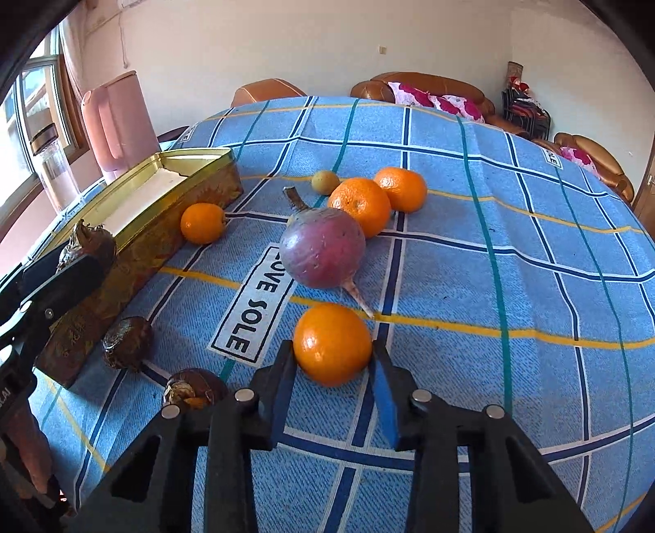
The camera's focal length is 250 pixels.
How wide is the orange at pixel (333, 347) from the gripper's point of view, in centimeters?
3.3cm, roughly.

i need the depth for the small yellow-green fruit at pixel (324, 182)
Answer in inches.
It's 8.8in away.

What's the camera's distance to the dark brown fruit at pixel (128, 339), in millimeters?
The dark brown fruit at pixel (128, 339) sits about 109mm away.

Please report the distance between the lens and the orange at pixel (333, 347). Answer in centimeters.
Around 9.8cm.

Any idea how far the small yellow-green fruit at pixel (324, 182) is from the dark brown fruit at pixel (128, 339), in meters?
That's roughly 0.205m.

